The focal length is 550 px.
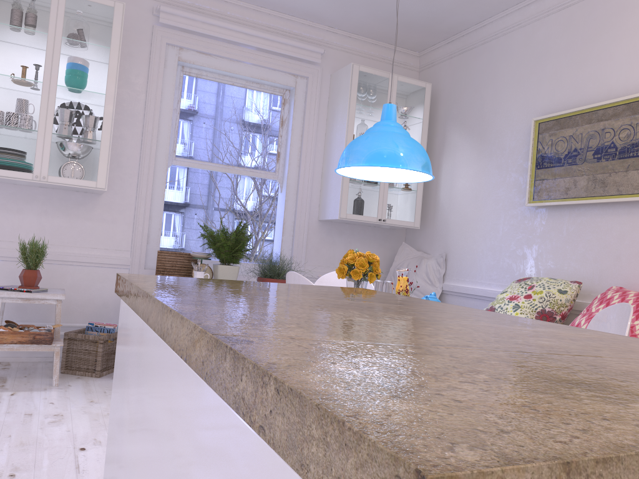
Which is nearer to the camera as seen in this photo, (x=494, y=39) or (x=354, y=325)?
(x=354, y=325)

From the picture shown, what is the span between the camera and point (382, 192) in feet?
15.5

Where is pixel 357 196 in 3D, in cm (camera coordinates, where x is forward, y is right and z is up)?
(464, 32, 36)

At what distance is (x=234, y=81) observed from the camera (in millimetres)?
4708

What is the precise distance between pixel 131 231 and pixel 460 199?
2669mm

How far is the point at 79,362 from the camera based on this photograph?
143 inches

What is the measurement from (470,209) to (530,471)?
4.45 metres

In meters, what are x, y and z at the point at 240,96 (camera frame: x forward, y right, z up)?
(4.75, -0.68, 1.23)

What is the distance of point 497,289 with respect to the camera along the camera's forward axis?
416 cm

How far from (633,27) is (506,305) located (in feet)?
6.09

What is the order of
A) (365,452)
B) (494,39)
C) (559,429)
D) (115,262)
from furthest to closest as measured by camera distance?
(494,39) > (115,262) > (559,429) > (365,452)

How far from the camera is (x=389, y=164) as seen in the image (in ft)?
9.48

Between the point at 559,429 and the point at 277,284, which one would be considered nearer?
the point at 559,429

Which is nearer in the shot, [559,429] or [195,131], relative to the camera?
[559,429]

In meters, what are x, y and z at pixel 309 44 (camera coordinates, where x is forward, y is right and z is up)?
(4.86, -0.08, 1.71)

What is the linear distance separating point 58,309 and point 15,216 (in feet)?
2.85

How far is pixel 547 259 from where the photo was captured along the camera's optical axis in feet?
12.4

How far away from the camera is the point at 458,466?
0.74 feet

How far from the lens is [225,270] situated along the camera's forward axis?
395 cm

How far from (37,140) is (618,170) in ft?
11.9

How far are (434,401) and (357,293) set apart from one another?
3.16 feet

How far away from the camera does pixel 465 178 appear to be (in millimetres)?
4620

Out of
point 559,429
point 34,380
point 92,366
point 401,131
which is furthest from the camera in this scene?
point 92,366
